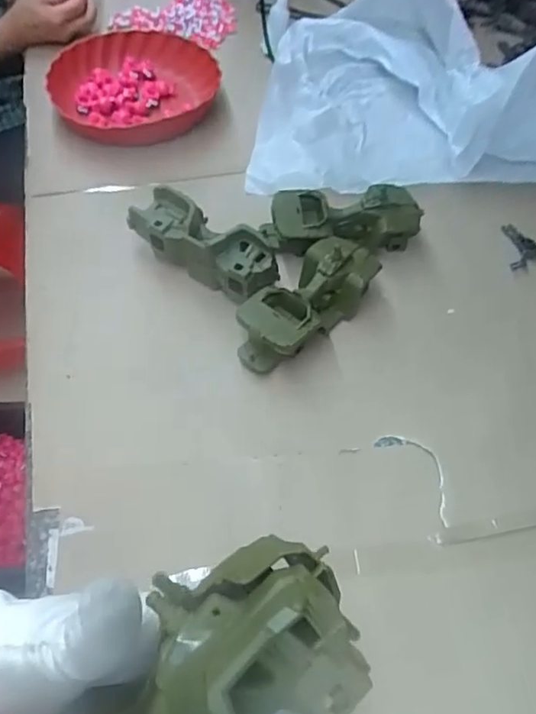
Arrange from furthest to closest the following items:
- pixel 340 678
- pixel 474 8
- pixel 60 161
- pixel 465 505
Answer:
pixel 474 8 → pixel 60 161 → pixel 465 505 → pixel 340 678

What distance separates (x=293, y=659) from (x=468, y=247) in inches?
24.22

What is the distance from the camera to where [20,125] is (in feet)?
3.280

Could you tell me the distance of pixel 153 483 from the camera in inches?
22.59

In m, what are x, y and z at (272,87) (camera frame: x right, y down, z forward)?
(0.006, -0.368, 0.837)

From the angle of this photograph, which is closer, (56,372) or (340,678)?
(340,678)

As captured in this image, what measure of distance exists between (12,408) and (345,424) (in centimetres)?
88.4

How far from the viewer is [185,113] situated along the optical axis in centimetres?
80.6

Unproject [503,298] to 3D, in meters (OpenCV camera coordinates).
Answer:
(0.264, -0.064, 0.678)

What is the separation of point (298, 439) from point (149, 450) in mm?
150

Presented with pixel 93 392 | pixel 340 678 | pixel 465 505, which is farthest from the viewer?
pixel 93 392

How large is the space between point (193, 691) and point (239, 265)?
0.468 m

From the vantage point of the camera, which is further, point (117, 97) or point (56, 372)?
point (117, 97)

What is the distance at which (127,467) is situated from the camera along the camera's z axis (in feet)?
1.907

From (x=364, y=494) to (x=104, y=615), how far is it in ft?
1.271

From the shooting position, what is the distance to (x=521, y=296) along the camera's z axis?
2.210ft

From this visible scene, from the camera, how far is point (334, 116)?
836 millimetres

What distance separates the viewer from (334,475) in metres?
0.571

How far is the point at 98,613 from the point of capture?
209mm

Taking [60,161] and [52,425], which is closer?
[52,425]

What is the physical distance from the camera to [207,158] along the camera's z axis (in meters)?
0.832

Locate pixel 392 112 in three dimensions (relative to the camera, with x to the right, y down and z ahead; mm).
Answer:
(176, -344, 865)

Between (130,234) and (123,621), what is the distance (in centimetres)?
57.0
